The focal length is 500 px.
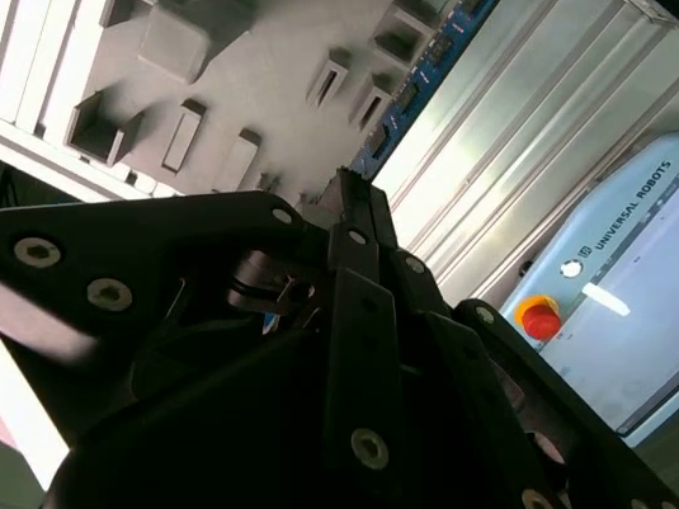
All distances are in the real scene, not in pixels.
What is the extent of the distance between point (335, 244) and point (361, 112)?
0.255 m

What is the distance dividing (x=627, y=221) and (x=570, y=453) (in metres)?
0.339

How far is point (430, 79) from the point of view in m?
0.170

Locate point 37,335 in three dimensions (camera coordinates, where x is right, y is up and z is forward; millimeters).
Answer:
(-42, -11, 69)

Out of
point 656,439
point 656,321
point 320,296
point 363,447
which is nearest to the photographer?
point 363,447

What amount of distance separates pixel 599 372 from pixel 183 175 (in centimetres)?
42.1

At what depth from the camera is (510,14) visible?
1.129 ft

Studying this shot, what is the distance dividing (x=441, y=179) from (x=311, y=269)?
0.316 meters

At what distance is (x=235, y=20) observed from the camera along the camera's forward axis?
30.3cm

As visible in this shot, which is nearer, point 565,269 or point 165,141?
point 165,141

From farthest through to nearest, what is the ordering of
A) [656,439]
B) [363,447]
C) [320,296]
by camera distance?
[656,439] → [320,296] → [363,447]

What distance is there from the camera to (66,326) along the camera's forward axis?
0.219 ft

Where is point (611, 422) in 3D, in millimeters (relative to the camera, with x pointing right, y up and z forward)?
(278, -172, 527)

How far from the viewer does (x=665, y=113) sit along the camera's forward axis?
15.02 inches

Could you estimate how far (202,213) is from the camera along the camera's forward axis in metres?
0.101

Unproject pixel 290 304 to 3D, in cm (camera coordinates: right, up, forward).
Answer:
(-1.1, -1.1, 11.6)

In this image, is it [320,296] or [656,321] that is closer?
[320,296]

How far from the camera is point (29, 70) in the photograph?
0.363 metres

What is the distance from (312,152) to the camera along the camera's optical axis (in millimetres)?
393

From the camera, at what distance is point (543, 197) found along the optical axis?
420 millimetres

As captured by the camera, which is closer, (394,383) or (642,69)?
(394,383)

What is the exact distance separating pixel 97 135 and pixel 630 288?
0.449 m

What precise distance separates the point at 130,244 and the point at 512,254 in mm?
411
